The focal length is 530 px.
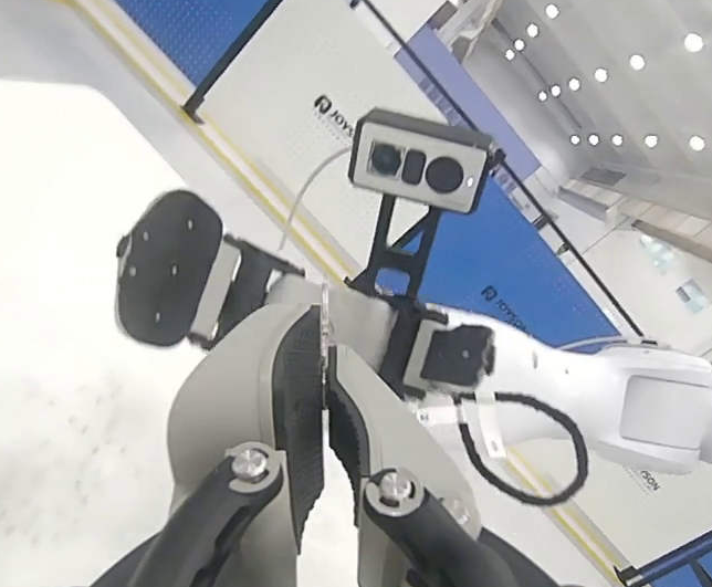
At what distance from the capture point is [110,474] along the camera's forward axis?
0.326 m

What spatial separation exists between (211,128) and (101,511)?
3198mm

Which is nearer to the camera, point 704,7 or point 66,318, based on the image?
point 66,318

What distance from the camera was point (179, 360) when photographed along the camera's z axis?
1.521 ft

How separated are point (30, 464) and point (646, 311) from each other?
6482mm

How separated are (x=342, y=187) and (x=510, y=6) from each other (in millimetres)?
4890

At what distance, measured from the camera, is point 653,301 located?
229.41 inches

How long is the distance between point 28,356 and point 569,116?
7609mm

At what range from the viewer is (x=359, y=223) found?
3264mm

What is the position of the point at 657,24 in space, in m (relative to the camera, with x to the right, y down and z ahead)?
(3.048, -2.714, 5.610)

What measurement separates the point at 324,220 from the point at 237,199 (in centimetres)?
59.4

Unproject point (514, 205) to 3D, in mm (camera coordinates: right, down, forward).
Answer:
(910, -503, 3134)

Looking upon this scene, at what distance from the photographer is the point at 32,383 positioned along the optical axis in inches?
12.80

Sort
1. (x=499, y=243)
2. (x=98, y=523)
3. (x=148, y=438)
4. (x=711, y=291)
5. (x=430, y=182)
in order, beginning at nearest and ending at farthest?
1. (x=430, y=182)
2. (x=98, y=523)
3. (x=148, y=438)
4. (x=499, y=243)
5. (x=711, y=291)

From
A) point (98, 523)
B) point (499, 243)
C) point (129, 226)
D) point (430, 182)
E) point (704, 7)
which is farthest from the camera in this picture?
point (704, 7)

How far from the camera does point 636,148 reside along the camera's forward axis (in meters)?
6.953

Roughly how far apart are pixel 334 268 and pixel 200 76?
52.87 inches

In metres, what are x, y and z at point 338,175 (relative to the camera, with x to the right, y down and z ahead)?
(-0.102, -0.691, 3.203)

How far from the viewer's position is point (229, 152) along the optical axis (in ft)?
10.643

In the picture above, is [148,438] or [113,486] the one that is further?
[148,438]

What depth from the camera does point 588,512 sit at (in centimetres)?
363.7

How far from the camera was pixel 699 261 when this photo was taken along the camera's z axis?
5789 mm

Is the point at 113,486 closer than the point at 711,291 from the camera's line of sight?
Yes
